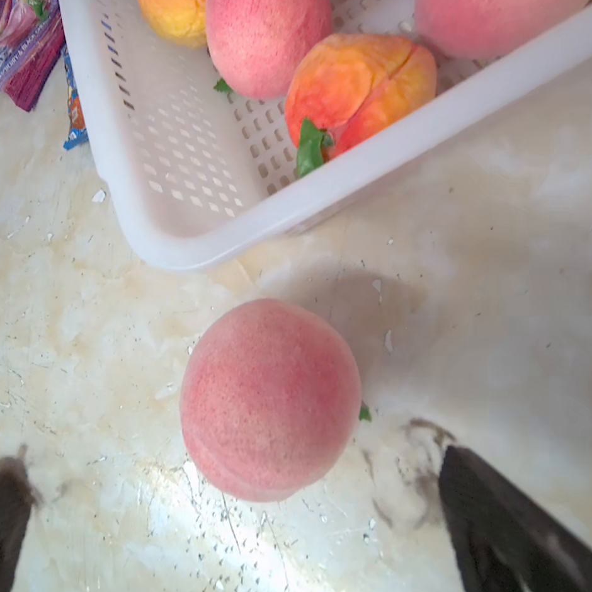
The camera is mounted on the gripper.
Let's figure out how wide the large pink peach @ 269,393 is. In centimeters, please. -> 7.3cm
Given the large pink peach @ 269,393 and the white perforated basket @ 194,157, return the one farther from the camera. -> the white perforated basket
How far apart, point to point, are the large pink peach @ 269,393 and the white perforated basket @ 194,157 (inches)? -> 5.4in
